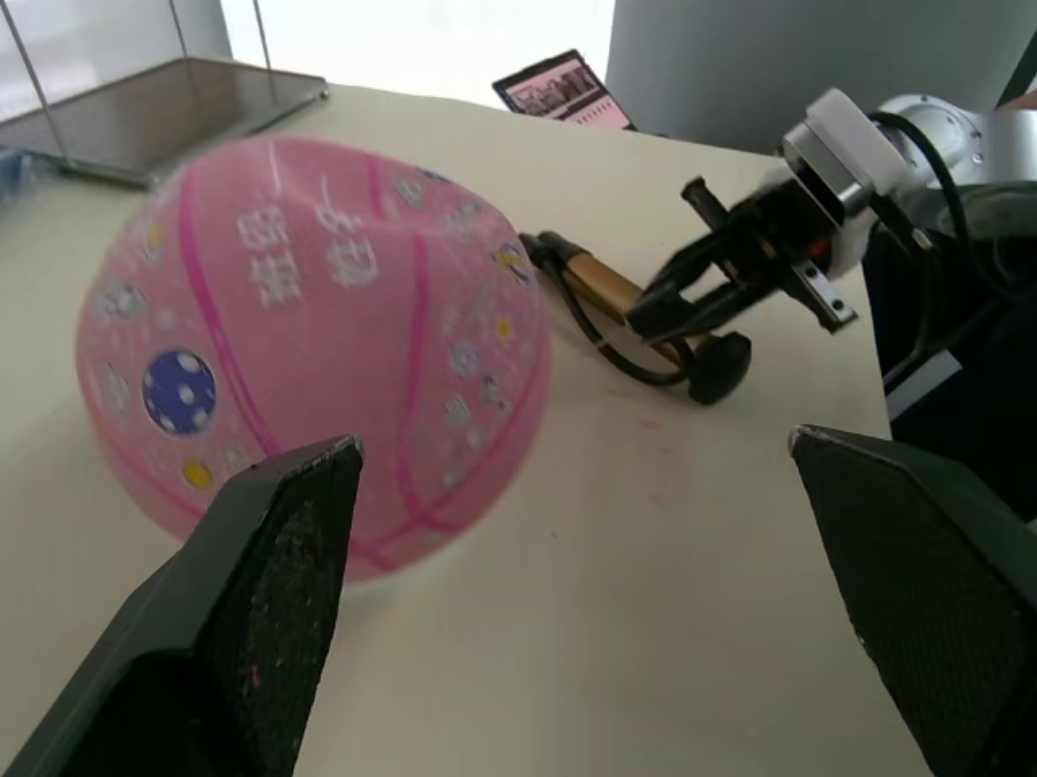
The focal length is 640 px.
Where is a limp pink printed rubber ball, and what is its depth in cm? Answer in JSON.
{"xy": [303, 292], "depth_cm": 17.3}
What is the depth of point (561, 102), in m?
1.148
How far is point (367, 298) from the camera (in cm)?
17.6
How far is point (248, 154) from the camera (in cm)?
19.1
